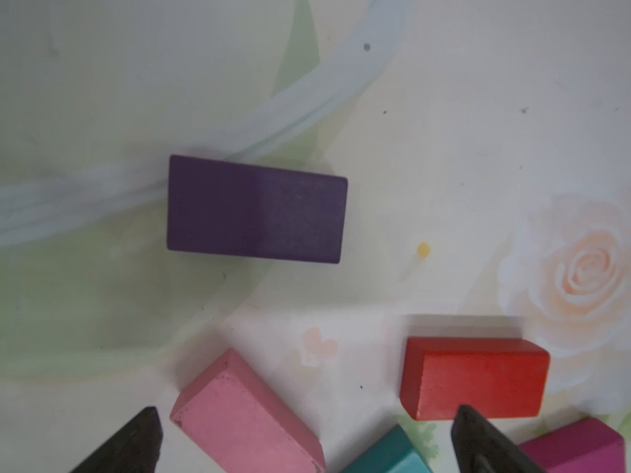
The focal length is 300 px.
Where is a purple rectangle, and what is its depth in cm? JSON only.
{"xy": [255, 208], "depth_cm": 10.3}
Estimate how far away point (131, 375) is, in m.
0.119
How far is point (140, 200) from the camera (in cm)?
11.0
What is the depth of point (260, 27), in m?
0.107
